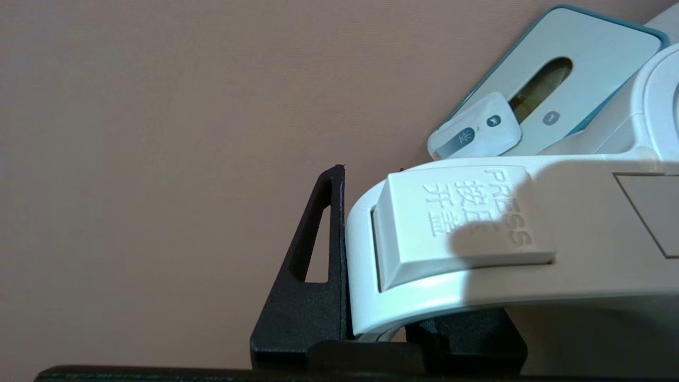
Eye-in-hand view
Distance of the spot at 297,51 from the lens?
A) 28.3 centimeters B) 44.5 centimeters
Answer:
A) 28.3 centimeters
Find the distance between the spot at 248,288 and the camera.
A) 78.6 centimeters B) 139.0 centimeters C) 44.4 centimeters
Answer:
C) 44.4 centimeters
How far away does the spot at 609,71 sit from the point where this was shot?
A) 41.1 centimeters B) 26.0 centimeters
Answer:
B) 26.0 centimeters
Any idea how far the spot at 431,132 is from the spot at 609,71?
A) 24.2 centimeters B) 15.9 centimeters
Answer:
B) 15.9 centimeters
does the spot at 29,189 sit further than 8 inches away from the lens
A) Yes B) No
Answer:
A) Yes
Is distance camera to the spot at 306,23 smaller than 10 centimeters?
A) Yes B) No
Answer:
B) No
